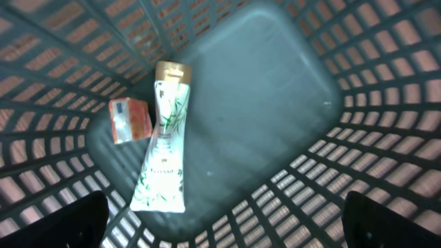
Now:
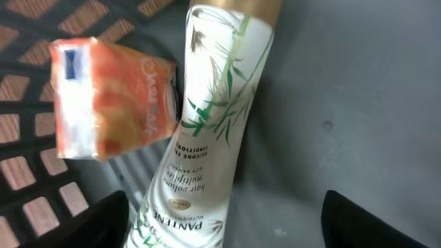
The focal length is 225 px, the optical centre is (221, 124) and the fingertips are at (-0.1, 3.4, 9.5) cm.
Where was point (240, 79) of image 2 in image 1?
[180, 106]
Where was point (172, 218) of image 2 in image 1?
[160, 168]
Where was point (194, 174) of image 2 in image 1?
[167, 145]
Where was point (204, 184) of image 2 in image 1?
[171, 150]
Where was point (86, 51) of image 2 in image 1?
[125, 102]
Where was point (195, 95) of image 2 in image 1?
[164, 113]
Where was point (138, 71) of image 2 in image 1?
[139, 107]
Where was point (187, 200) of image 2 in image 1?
[165, 158]
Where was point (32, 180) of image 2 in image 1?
[83, 168]
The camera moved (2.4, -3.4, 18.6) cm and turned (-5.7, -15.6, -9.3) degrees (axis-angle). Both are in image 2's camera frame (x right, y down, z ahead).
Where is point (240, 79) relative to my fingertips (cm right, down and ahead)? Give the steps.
In image 1: (180, 106)
Lens distortion: small
Without the rotation = (180, 106) rotated by (5.7, 15.6, 9.3) degrees = (247, 82)
Disparity in x = 247 - 240 = 7 px, too small to triangulate
Depth by eye ≈ 11.5 cm
Right of the camera = (x - centre x) · depth / focal length = (240 - 221) · 11.5 / 225 = 1.0 cm
Down from the camera = (y - centre y) · depth / focal length = (79 - 124) · 11.5 / 225 = -2.3 cm
Offset = (right, down, depth) - fingertips = (1.0, -2.3, 11.5) - (-0.1, 3.4, 9.5) = (1.1, -5.7, 2.0) cm
Is that point where the fingertips would close? no
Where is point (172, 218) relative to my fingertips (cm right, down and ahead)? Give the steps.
In image 1: (160, 168)
Lens distortion: small
Without the rotation = (160, 168) rotated by (5.7, 15.6, 9.3) degrees = (219, 139)
Disparity in y = 139 - 218 = -79 px
Pixels from centre = 139 - 124 = 15 px
Depth = (focal length · move down - pixels from centre · move ahead) / disparity = (225 · (-3.4) - 15 · 18.6) / (-79) = (-765 - 279) / (-79) = -1044 / (-79) = 13.2 cm
Right of the camera = (x - centre x) · depth / focal length = (172 - 221) · 13.2 / 225 = -2.9 cm
Down from the camera = (y - centre y) · depth / focal length = (218 - 124) · 13.2 / 225 = 5.5 cm
Offset = (right, down, depth) - fingertips = (-2.9, 5.5, 13.2) - (-0.1, 3.4, 9.5) = (-2.8, 2.1, 3.7) cm
Is that point where the fingertips would close? no
